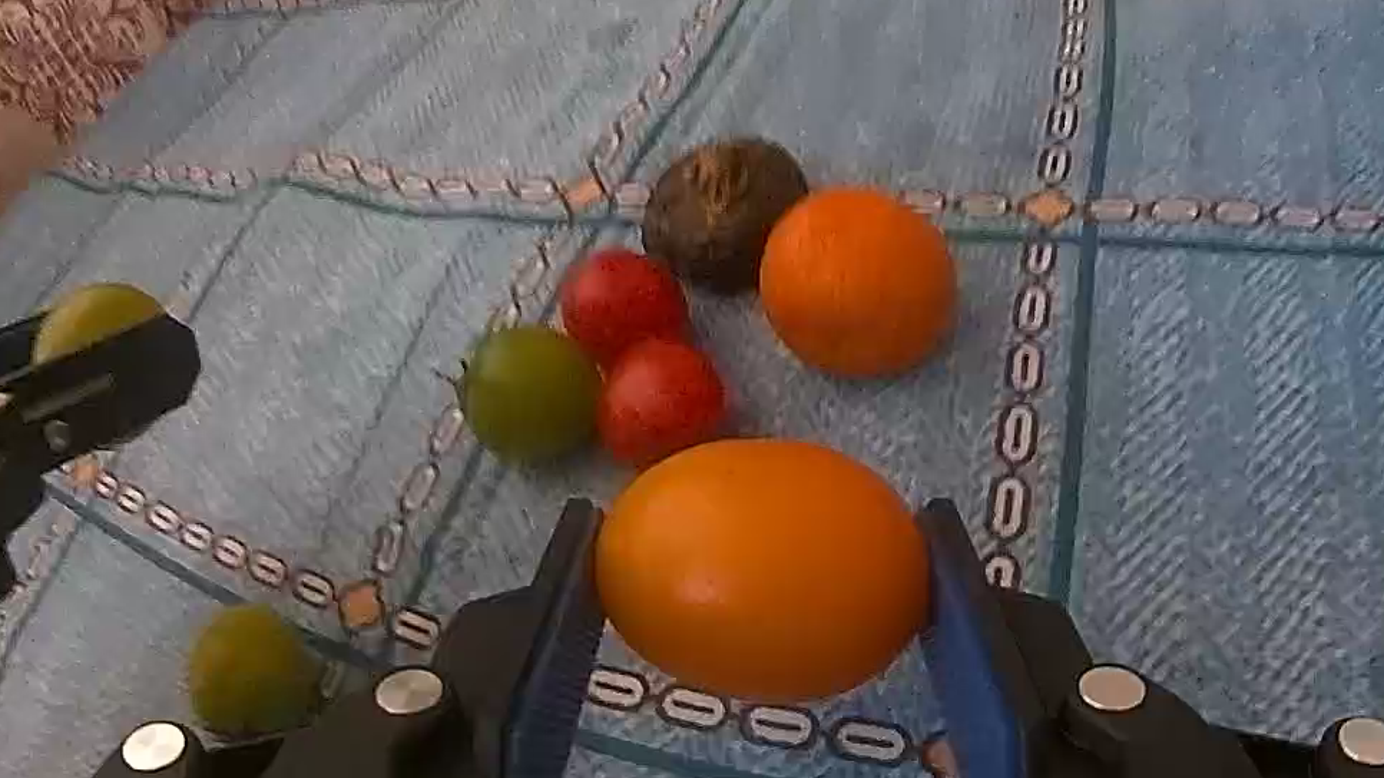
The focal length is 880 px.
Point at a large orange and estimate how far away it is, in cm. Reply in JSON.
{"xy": [853, 267], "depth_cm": 16.2}
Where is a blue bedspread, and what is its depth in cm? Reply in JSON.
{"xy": [1235, 403], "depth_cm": 15.5}
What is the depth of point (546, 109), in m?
0.28
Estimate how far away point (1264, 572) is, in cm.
13.2
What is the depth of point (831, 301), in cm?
16.4
